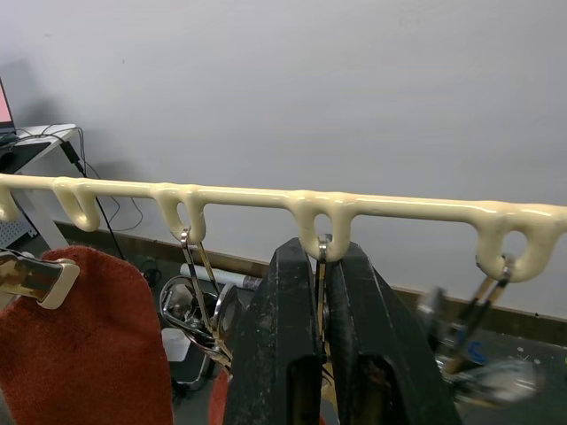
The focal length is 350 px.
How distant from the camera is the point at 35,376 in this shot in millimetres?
127

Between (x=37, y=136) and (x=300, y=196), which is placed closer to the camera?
(x=300, y=196)

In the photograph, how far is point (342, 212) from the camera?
8.0 cm

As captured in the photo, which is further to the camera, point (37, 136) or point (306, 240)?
point (37, 136)

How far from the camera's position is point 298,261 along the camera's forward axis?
80 millimetres

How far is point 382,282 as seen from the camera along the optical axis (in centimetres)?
7.5

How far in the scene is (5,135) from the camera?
943mm

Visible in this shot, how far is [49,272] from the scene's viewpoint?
125mm

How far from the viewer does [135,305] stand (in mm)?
145

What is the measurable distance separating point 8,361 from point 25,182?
6.7cm

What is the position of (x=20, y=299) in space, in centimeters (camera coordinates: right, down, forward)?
(-9.8, 3.4, 12.6)

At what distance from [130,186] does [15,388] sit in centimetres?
9.1

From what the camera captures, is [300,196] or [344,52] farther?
[344,52]

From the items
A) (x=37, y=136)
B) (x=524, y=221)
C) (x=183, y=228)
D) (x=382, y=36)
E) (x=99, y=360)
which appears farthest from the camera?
(x=37, y=136)

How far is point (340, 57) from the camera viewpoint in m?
0.72

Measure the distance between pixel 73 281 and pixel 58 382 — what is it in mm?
39

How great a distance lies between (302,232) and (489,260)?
44mm

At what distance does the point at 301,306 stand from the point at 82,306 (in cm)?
11.1

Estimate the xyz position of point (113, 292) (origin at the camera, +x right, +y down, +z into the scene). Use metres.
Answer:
(-0.072, 0.035, 0.144)

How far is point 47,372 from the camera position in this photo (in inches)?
5.06

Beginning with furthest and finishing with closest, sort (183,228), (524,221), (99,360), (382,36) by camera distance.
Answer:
1. (382,36)
2. (99,360)
3. (183,228)
4. (524,221)

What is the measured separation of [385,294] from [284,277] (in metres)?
0.02

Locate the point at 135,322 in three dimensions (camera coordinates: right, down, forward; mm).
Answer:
(-63, 48, 144)
